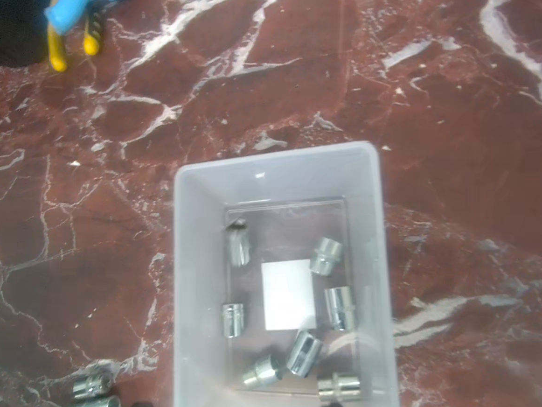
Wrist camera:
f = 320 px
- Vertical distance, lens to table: 9 inches
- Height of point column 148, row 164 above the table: 0 inches
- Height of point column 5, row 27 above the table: 2 inches
